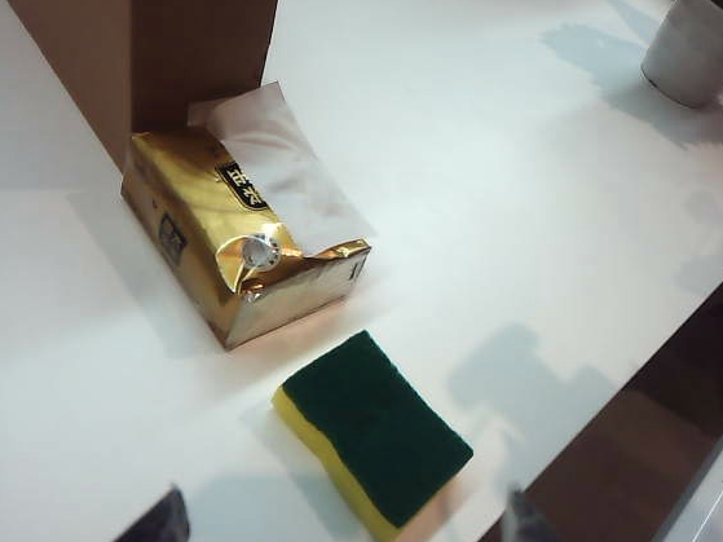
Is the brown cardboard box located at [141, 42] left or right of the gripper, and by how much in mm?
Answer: left by 137 millimetres
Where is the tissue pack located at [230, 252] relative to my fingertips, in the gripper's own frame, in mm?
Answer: left by 91 millimetres, down by 71 millimetres and forward by 234 millimetres
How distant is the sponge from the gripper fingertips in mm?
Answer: 241 millimetres
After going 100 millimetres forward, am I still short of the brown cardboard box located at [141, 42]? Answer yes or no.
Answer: yes
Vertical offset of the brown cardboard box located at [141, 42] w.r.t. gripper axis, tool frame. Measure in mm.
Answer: up by 35 millimetres
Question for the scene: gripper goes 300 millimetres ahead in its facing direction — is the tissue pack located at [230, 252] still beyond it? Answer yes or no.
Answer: no
